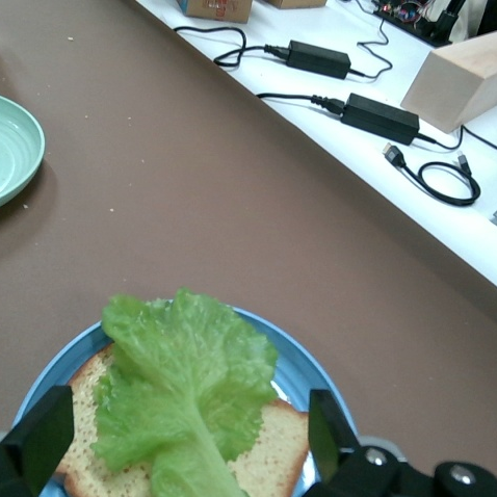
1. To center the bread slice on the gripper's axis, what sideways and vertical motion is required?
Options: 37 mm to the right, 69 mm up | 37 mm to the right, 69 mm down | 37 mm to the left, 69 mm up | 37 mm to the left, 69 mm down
37 mm to the right, 69 mm down
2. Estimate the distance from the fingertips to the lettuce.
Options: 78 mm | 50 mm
50 mm
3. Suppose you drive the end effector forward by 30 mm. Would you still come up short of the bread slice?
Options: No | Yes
Yes
